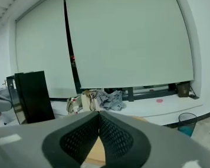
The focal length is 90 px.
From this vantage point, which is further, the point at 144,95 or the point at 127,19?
the point at 144,95

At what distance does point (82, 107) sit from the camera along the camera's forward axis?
4.211 feet

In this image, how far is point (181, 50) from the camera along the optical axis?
890mm

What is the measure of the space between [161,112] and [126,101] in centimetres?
49.0

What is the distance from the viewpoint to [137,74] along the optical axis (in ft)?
3.705

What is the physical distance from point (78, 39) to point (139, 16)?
0.915m

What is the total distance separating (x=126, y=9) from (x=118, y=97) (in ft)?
4.058

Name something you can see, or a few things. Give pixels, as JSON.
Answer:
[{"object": "table", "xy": [94, 152]}]

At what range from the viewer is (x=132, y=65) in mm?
1113

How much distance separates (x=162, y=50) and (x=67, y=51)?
1.357 metres

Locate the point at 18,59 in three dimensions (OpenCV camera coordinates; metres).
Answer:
(-2.199, -0.512, 1.607)

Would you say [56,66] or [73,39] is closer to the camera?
[73,39]

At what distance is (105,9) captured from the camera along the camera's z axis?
96.7 cm

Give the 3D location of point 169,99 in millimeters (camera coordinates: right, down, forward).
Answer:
(885, 239, 1103)

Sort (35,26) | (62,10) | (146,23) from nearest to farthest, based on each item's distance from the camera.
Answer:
(146,23)
(62,10)
(35,26)

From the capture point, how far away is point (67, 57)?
1.278 m

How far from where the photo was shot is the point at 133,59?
1089mm

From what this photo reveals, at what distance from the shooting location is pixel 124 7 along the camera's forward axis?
906 millimetres
